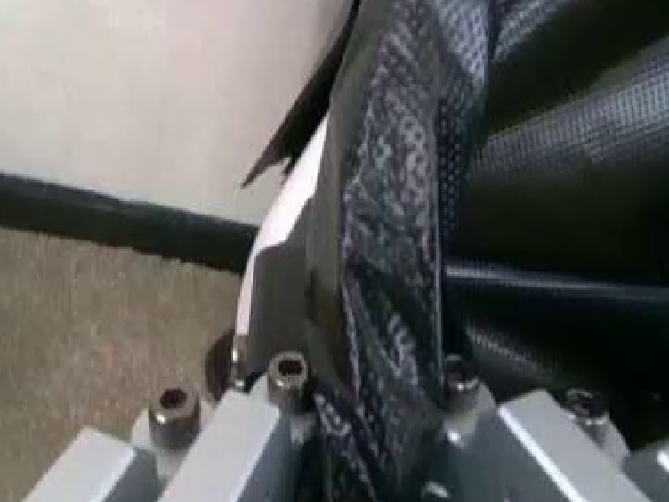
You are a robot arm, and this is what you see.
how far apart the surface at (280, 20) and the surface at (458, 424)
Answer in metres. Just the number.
0.31
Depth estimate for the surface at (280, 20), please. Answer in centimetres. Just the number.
37
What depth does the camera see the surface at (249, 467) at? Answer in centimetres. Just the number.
7
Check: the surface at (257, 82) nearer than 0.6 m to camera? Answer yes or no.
yes
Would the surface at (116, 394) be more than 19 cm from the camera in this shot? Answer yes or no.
yes
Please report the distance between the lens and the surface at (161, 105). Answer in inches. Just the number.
16
